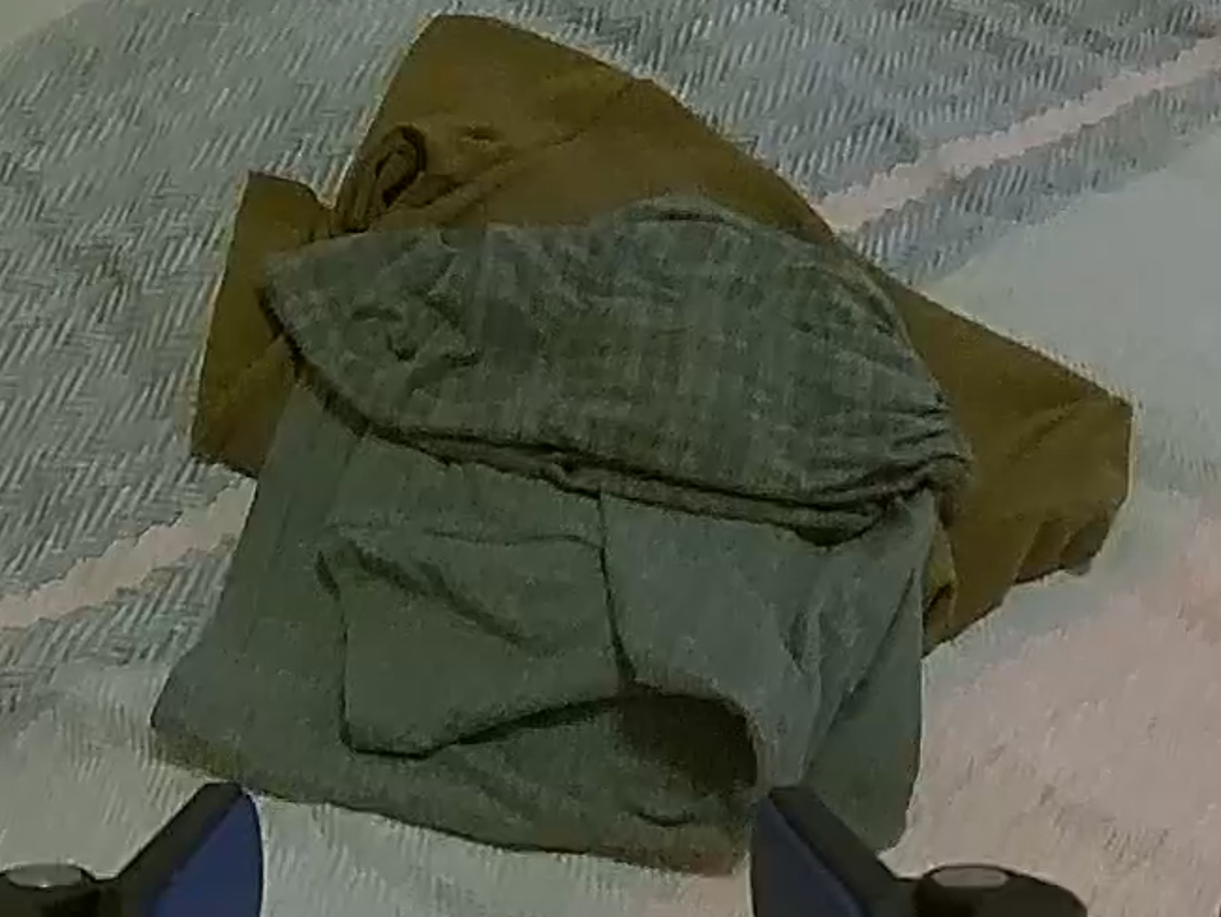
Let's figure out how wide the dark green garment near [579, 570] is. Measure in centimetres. About 27.6 centimetres across.
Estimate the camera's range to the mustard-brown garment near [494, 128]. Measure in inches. Roughly 26.3 inches from the viewpoint.
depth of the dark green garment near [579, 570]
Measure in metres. Its depth is about 0.525 metres.
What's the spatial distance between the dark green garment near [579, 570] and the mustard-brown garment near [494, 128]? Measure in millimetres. My estimate is 253 millimetres.
